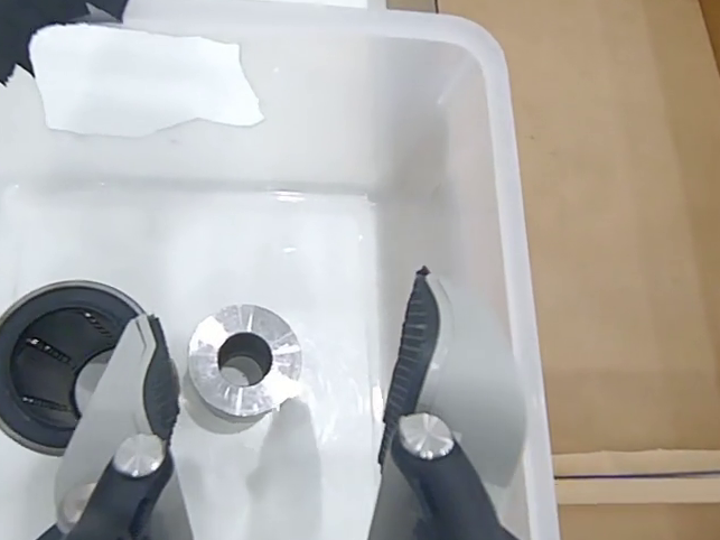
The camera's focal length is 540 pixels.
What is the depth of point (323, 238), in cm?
24.9
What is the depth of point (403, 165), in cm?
22.8
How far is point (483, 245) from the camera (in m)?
0.16
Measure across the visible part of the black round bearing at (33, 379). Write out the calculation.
Real span: about 4.8 cm
Edge pixels: (4, 432), (88, 282)
Apparent span = sqrt((88 - 4)^2 + (432 - 282)^2) = 172 px
